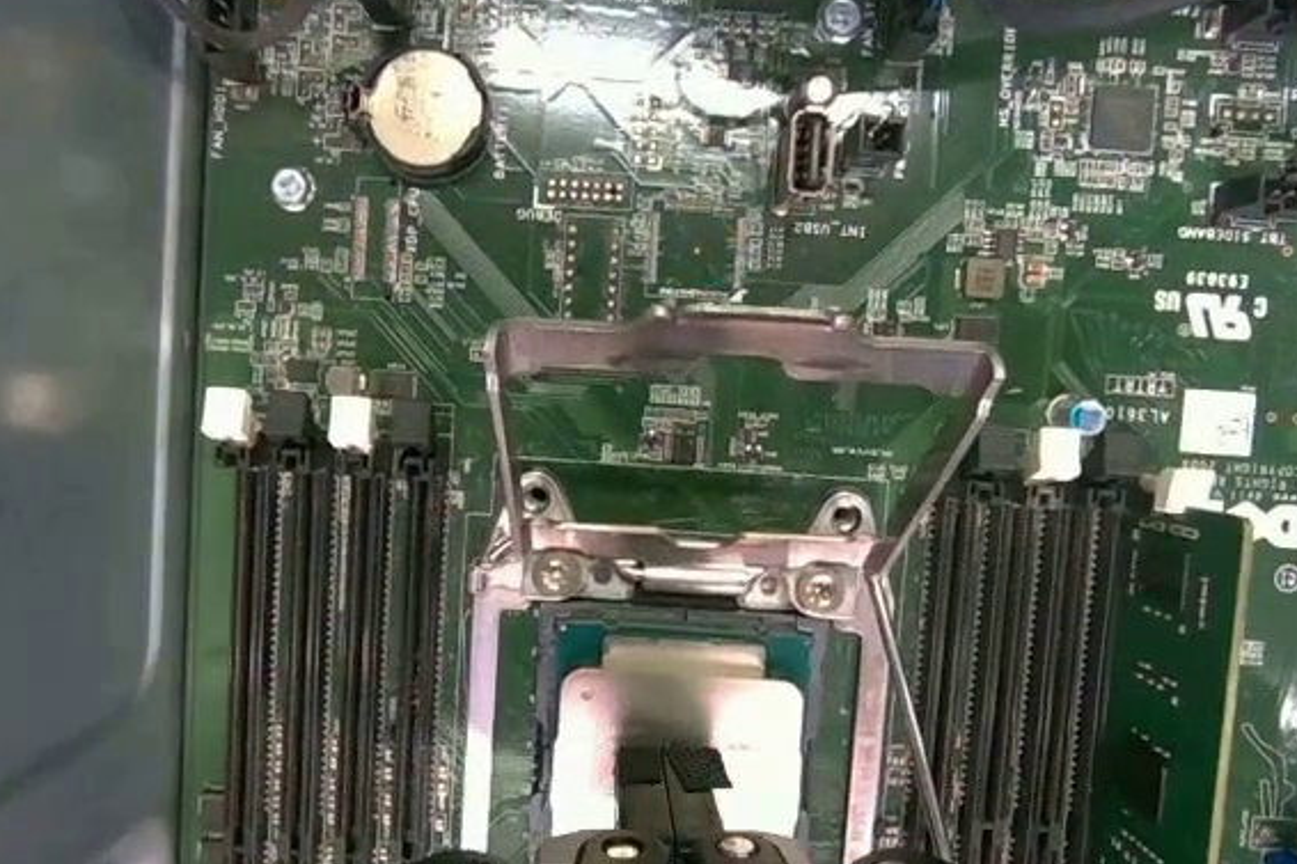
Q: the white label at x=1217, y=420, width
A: From the image, the width of the white label at x=1217, y=420 is estimated at 1.3 centimetres.
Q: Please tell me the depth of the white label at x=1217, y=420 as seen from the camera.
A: The distance from the camera to the white label at x=1217, y=420 is 16.6 centimetres.
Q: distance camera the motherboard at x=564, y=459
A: From the viewpoint of this photo, the motherboard at x=564, y=459 is 16.7 centimetres away.
